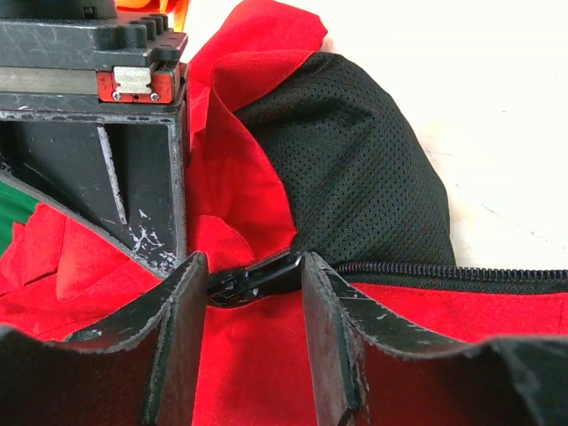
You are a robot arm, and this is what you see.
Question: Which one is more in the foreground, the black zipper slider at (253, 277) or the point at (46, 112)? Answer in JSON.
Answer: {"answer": "point at (46, 112)"}

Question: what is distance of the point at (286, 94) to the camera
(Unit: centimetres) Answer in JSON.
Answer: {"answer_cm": 14.9}

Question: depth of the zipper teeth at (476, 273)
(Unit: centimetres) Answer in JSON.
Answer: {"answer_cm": 12.6}

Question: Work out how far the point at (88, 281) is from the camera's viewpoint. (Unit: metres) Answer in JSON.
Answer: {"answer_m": 0.171}

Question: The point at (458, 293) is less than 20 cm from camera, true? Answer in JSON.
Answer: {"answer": true}

